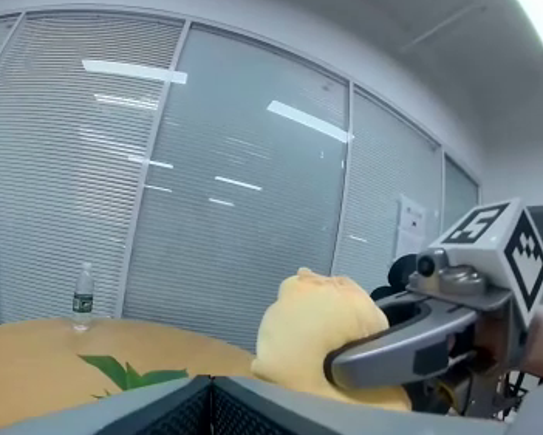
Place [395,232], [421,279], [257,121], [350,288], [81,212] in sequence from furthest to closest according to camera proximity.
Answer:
[395,232]
[257,121]
[81,212]
[421,279]
[350,288]

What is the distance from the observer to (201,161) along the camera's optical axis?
116.0 centimetres

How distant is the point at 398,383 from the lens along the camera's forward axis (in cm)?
11.5

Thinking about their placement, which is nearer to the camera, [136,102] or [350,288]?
[350,288]

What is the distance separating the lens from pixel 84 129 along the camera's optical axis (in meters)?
0.936

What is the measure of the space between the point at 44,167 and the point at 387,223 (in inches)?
82.43

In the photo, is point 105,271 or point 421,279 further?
point 105,271

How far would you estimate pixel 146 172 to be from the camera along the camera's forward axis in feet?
3.401

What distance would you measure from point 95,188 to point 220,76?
0.928 metres

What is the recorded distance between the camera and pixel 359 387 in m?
0.116

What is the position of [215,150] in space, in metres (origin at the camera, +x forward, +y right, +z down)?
(1.197, -0.277, -0.352)

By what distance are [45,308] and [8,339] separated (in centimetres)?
57.8

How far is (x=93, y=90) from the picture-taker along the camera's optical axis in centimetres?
97.5

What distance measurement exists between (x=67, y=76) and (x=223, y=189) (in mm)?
1105

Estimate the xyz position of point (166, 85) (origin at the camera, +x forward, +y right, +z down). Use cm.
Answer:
(113.6, -52.4, -73.8)

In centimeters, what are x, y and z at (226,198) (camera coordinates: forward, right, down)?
(118.5, -22.4, -9.8)

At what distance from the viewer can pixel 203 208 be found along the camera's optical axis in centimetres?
113.0

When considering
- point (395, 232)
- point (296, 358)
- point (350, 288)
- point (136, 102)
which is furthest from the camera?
point (395, 232)

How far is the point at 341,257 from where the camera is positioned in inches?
56.23

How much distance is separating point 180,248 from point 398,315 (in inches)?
40.52

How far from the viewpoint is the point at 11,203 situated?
0.728 metres

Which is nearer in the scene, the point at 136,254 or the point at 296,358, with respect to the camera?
the point at 296,358

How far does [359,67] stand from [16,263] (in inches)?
101.51
